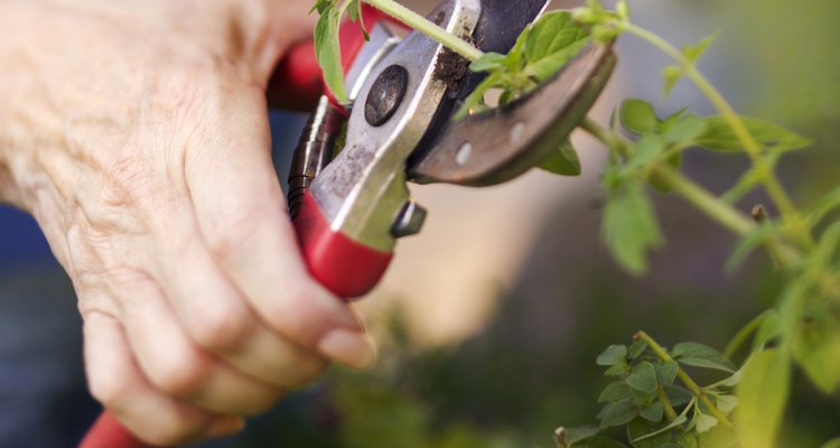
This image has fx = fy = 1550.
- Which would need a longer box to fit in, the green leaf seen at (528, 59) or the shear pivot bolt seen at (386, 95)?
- It'd be the green leaf.
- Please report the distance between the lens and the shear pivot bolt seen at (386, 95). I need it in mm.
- Approximately 500 mm.
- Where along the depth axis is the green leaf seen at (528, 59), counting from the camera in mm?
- Close to 415 mm.
